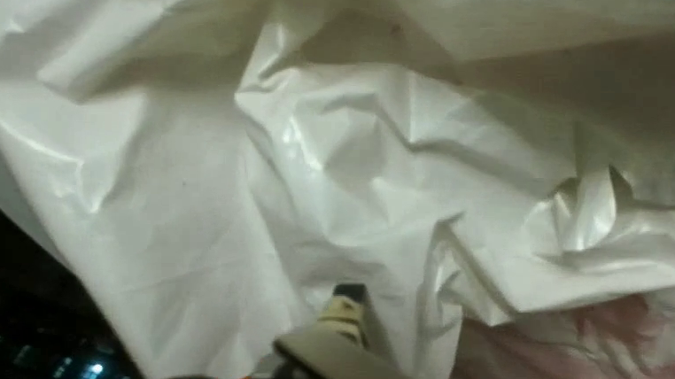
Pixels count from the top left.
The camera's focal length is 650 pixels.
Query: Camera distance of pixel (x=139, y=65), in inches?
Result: 6.5 in.
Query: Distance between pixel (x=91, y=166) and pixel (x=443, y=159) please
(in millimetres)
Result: 87 mm.
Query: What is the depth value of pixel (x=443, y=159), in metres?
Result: 0.155 m.
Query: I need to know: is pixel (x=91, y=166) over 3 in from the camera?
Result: Yes.
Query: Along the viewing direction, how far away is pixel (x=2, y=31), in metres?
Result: 0.166 m.
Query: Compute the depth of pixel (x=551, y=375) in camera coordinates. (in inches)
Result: 10.8 in.
